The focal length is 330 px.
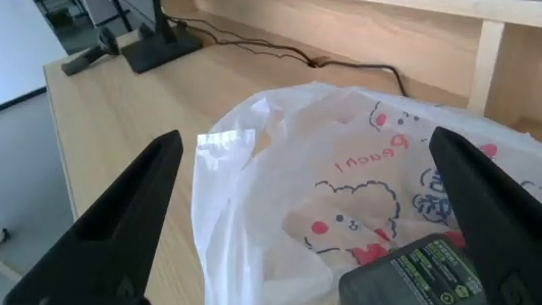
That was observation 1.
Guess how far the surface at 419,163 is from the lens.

Looks like 30.3 centimetres.

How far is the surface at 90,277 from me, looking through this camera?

Looks like 6.8 centimetres.

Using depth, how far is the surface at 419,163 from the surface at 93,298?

Around 29.4 centimetres.

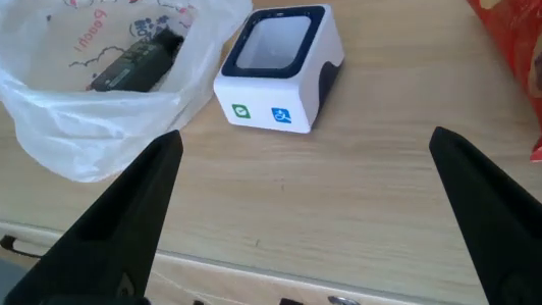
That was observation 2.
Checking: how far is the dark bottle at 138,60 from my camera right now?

About 43.4 centimetres from the camera.

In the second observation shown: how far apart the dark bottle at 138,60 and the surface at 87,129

Best guess: 15.2 centimetres.

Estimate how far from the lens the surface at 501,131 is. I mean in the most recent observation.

That's 24.0 centimetres.

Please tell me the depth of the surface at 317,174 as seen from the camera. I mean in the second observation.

I'd estimate 27.4 centimetres.

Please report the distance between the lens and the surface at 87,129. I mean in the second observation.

31.6 centimetres.

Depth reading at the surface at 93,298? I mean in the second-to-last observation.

Close to 6.3 centimetres.

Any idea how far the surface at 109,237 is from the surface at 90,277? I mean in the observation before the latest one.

It comes to 1.5 centimetres.

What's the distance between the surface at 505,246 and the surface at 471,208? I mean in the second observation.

roughly 1.7 centimetres

